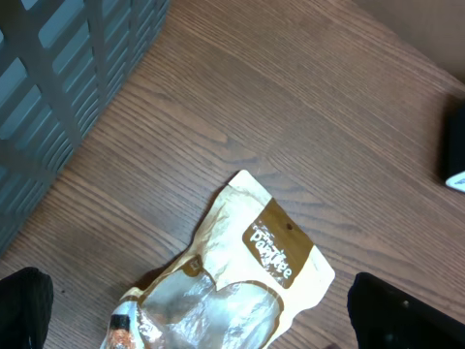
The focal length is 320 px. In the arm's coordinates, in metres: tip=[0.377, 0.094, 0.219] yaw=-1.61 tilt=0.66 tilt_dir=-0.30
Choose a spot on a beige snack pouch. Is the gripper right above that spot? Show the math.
Beige snack pouch: pixel (251, 274)
Going straight down, the gripper lands at: (150, 247)
Error right in the picture ≈ 0.092 m
Error up in the picture ≈ -0.022 m
Picture right, in the arm's axes = (cos(yaw), sin(yaw)) = (cos(-1.61), sin(-1.61)) = (-0.039, -0.999)
Picture up, in the arm's axes = (-sin(yaw), cos(yaw)) = (0.999, -0.039)
Move = error right × picture right + error up × picture up = 0.092 × (-0.039, -0.999) + (-0.022) × (0.999, -0.039) = (-0.026, -0.091) m
Goal = tip + move = (0.377, 0.094) + (-0.026, -0.091) = (0.351, 0.003) m
Distance to move = √((-0.026)² + (-0.091)²) = 0.095 m
Lined up (within 0.02 m)? 0.095 ≥ 0.02, so no
